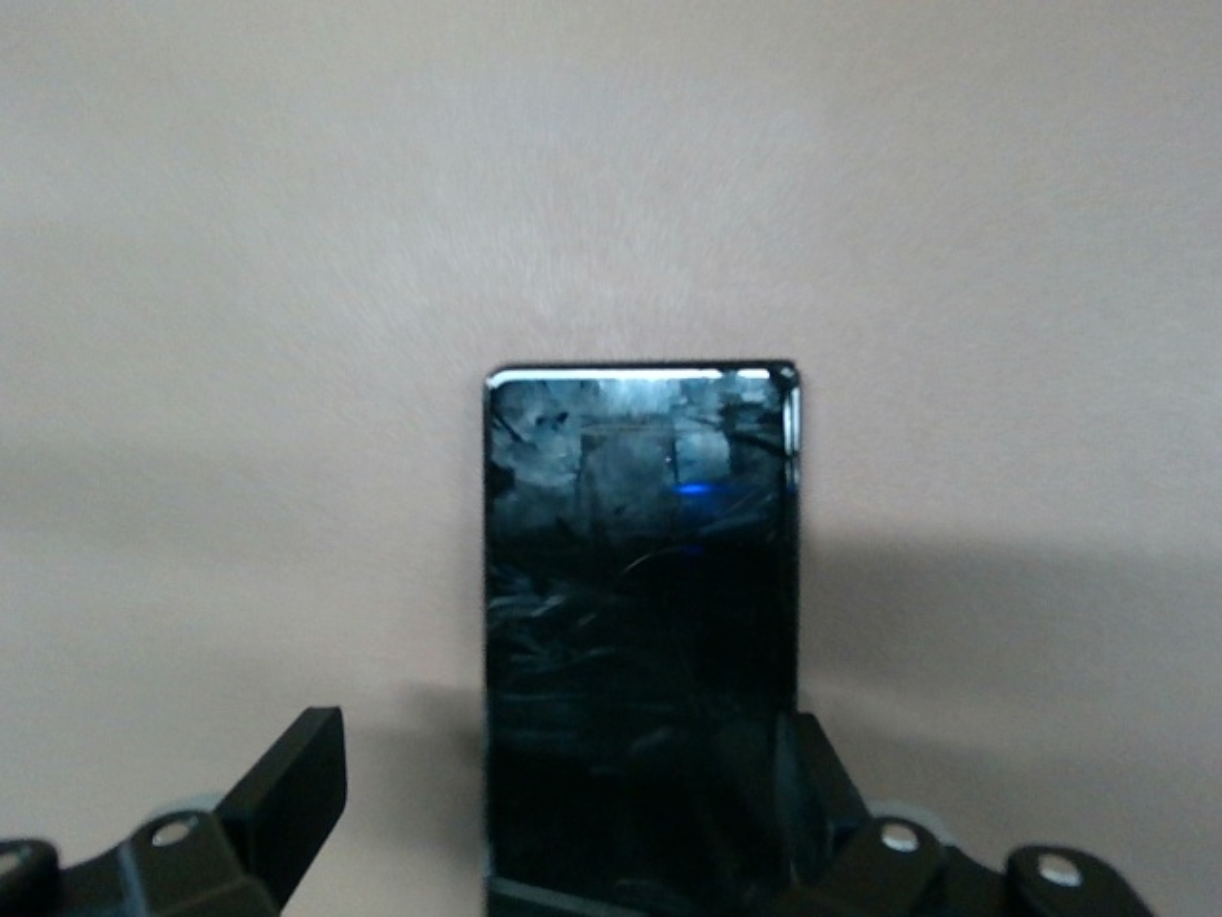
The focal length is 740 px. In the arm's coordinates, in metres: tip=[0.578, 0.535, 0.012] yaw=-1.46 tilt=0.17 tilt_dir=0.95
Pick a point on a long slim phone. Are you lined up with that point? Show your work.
Long slim phone: pixel (640, 633)
Where the gripper would land: (573, 718)
Gap right in the image ≈ 0.015 m
Gap up in the image ≈ 0.020 m
Image right, in the arm's axes = (cos(yaw), sin(yaw)) = (cos(-1.46), sin(-1.46)) = (0.111, -0.994)
Image up, in the arm's axes = (-sin(yaw), cos(yaw)) = (0.994, 0.111)
Move = gap right × image right + gap up × image up = 0.015 × (0.111, -0.994) + 0.020 × (0.994, 0.111) = (0.022, -0.013) m
Goal = tip + move = (0.578, 0.535) + (0.022, -0.013) = (0.600, 0.522) m
Distance to move = √(0.022² + (-0.013)²) = 0.026 m
Lined up (within 0.02 m)? 0.026 ≥ 0.02, so no
